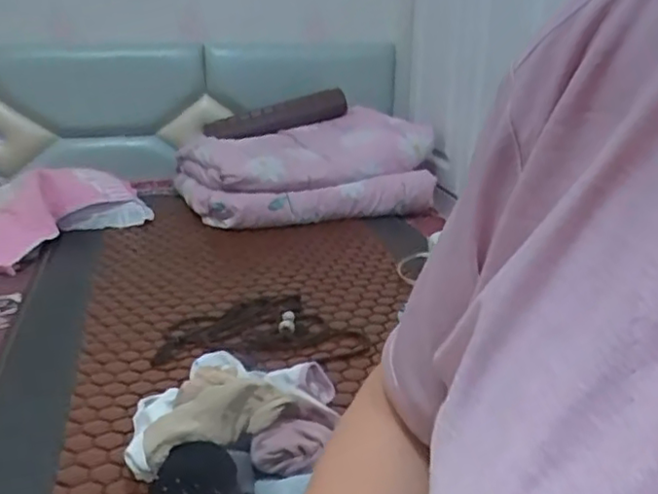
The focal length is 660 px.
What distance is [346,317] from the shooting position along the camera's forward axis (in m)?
1.058

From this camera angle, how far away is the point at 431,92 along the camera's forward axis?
1.545 m

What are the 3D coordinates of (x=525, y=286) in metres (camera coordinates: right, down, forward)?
(0.067, 0.013, 0.225)

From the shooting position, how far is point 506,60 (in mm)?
1320

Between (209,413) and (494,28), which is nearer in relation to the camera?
(209,413)

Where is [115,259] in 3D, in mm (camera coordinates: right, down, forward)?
(-422, 24, 1303)

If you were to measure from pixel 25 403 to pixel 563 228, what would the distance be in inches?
32.32

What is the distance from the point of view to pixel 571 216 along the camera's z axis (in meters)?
0.214

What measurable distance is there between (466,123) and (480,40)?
172 millimetres

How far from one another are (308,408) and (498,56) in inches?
35.48

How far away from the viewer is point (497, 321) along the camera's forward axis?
0.759 feet

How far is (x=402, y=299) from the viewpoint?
3.688 ft

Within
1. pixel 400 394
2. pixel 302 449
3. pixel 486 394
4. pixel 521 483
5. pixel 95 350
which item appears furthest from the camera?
pixel 95 350

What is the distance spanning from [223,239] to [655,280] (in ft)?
4.249

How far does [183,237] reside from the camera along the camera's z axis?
1.421 metres

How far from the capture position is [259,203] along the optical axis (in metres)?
1.458

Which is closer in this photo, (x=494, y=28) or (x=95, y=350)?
(x=95, y=350)

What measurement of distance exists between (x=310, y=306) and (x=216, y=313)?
15.3cm

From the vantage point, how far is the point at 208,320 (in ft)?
3.452

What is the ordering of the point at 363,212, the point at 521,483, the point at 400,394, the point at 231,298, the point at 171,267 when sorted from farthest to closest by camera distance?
the point at 363,212 > the point at 171,267 > the point at 231,298 > the point at 400,394 > the point at 521,483

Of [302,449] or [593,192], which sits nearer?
[593,192]

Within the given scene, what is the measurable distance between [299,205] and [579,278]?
1.227 m

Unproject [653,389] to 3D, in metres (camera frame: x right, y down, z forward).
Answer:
(0.088, 0.039, 0.179)
